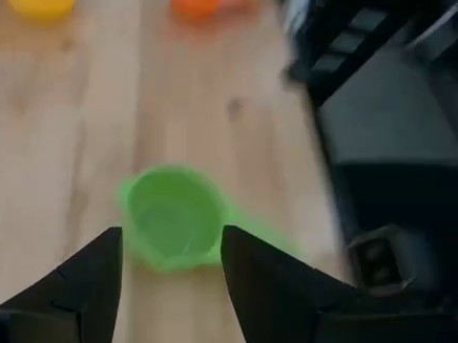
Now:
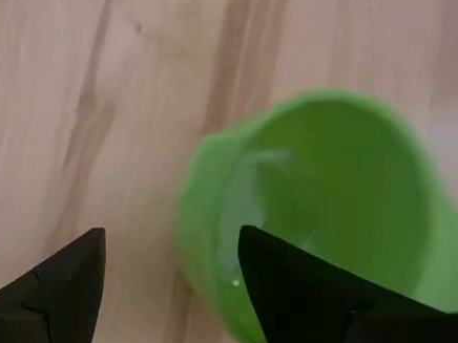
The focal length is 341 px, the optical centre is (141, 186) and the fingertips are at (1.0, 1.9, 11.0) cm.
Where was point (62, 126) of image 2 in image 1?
[62, 207]
